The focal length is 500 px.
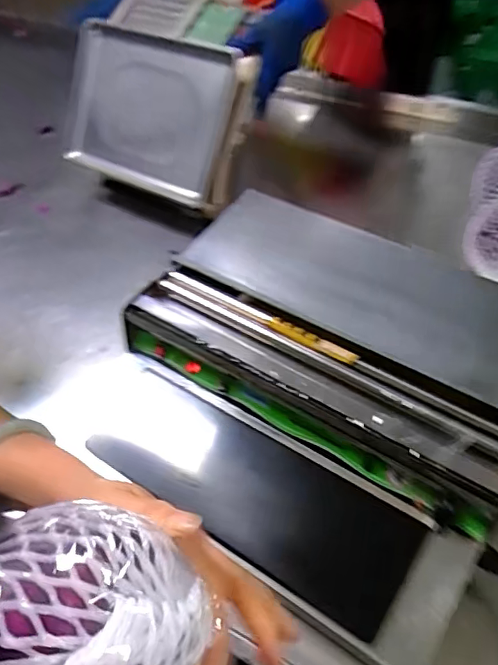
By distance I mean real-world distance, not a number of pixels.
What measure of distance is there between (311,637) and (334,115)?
1.017 metres

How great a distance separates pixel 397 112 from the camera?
1081mm

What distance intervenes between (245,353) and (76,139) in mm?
614

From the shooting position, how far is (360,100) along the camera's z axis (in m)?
1.084

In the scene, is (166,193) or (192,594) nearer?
(192,594)

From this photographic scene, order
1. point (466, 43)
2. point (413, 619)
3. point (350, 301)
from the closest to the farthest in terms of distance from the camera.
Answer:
point (413, 619) → point (350, 301) → point (466, 43)

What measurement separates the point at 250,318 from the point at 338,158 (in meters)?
0.525

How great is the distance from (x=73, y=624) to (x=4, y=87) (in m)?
1.374

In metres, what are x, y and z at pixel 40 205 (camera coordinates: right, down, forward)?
(-0.410, -0.245, 1.058)

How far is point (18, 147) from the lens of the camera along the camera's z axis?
116.0 centimetres

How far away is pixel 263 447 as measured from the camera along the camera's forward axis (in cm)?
56.7

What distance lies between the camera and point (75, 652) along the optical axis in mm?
182

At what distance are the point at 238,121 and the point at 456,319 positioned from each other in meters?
0.507

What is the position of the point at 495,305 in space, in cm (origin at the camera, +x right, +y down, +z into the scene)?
(27.2, -2.9, 53.5)

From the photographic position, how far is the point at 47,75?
1.269 meters

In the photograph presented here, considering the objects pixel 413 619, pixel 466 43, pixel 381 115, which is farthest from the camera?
pixel 466 43

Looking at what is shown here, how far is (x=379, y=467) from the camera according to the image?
51.6 centimetres

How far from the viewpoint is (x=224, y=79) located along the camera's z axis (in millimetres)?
834

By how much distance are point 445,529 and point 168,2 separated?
3.085 feet

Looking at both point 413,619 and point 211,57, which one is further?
point 211,57

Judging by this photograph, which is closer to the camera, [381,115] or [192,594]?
[192,594]

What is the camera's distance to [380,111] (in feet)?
3.588

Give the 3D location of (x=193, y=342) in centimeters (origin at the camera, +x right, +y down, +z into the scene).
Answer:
(-6.4, 1.3, 59.4)
